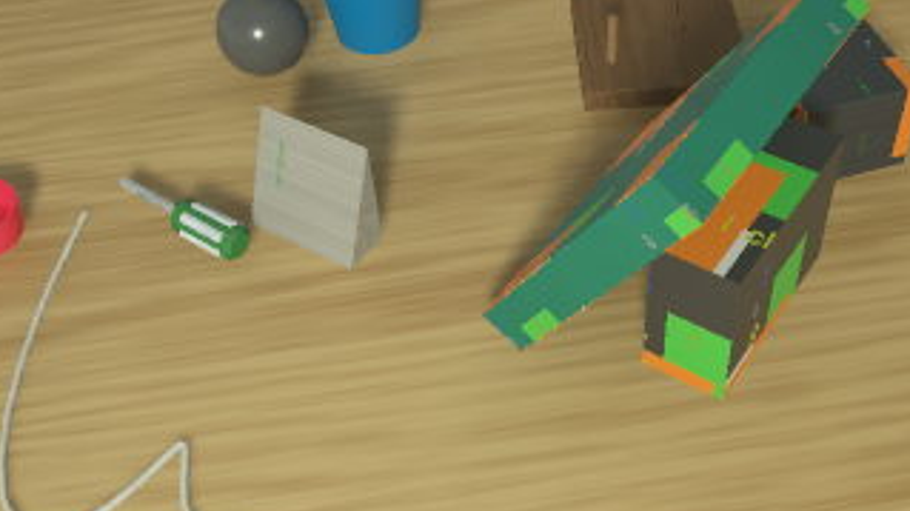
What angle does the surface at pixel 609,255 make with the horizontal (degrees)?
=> 90°
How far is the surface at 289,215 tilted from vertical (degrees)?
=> 24°
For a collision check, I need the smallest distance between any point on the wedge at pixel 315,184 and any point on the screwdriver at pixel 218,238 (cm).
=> 1.4 cm
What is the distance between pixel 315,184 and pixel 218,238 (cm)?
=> 5.8 cm
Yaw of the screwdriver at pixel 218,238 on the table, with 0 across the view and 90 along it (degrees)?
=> 37°
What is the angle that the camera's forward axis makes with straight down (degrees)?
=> 43°
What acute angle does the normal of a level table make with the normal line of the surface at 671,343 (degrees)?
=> 90°
